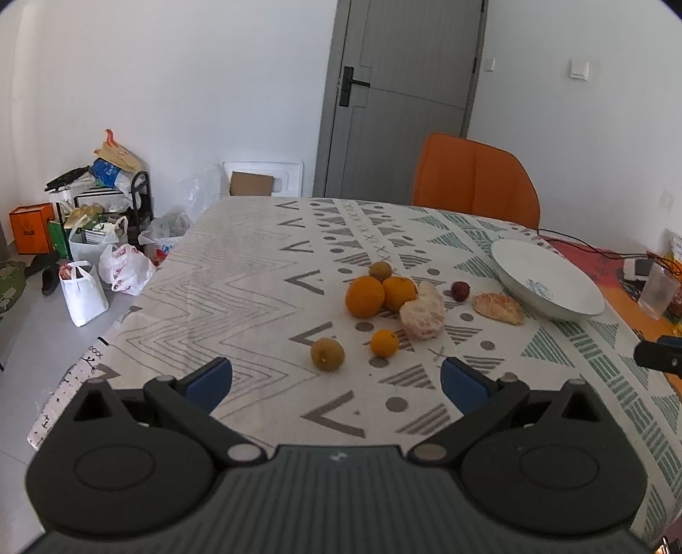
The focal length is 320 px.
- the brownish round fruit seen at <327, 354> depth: 0.25 m
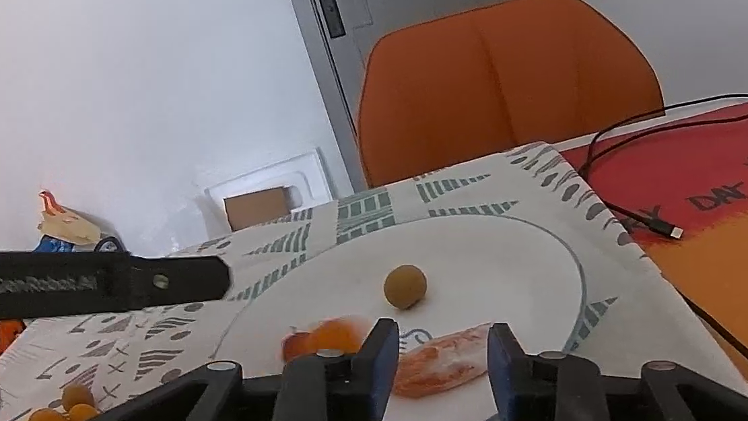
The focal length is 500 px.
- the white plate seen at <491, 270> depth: 0.30 m
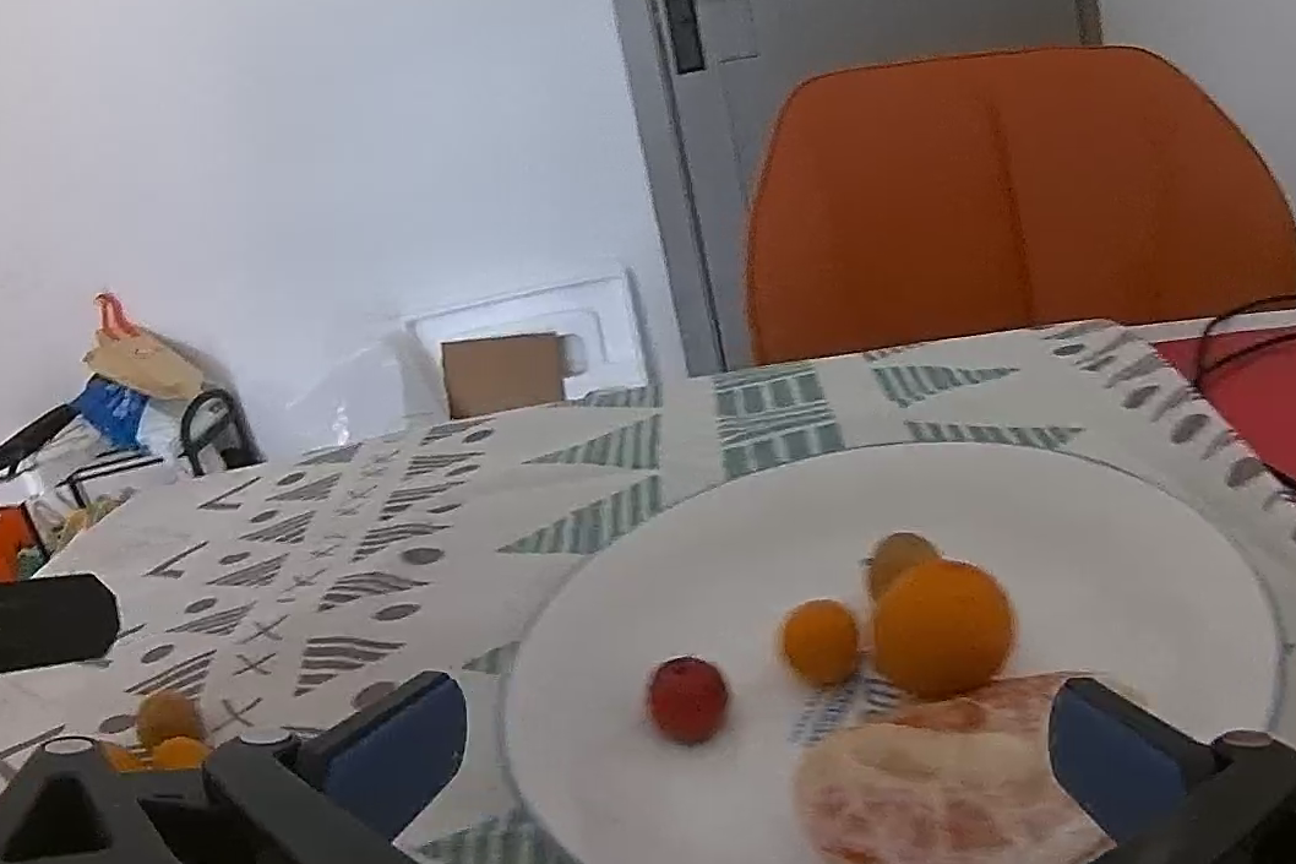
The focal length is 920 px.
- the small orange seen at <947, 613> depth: 0.23 m
